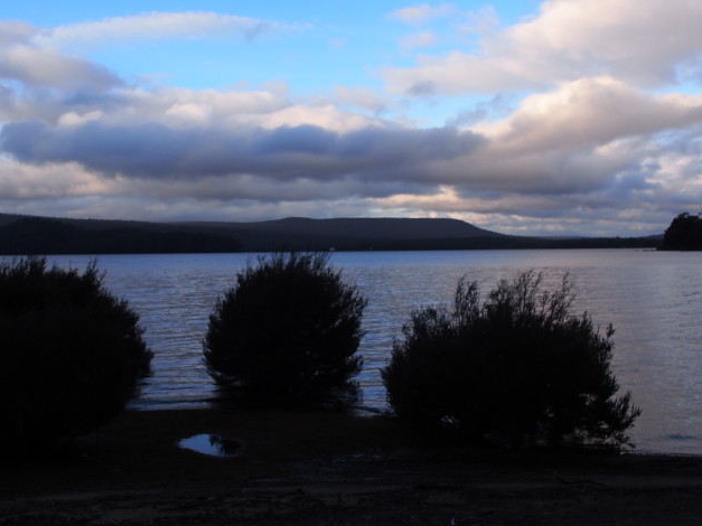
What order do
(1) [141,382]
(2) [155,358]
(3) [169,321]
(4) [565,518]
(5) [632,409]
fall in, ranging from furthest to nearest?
(3) [169,321], (2) [155,358], (1) [141,382], (5) [632,409], (4) [565,518]

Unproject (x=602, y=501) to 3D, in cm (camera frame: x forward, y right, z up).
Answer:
(804, 223, -213)

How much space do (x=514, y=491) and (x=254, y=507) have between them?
2.53 m

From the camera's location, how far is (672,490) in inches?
341

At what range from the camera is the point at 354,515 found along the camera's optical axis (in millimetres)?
7464

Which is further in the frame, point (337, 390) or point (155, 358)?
point (155, 358)

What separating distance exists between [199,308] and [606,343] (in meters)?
28.4

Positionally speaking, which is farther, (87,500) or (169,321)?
(169,321)

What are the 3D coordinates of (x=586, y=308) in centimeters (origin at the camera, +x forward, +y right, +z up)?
(3851, 1010, -194)

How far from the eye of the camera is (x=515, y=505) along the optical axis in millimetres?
7880

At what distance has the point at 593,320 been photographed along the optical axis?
3259cm

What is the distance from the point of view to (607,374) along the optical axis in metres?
11.6

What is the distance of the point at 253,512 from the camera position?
754 cm

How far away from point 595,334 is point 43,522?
756cm

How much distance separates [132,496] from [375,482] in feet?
8.23

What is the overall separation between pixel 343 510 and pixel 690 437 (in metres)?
8.00

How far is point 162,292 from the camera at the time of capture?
51.7 meters

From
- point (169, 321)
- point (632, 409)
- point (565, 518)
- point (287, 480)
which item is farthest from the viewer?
point (169, 321)

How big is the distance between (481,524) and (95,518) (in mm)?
3189

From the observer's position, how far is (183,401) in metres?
16.0

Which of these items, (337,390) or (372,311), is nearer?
(337,390)

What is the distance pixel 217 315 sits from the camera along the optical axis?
56.2 ft

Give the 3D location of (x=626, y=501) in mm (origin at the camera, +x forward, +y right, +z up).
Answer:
(8049, 2439, -2123)
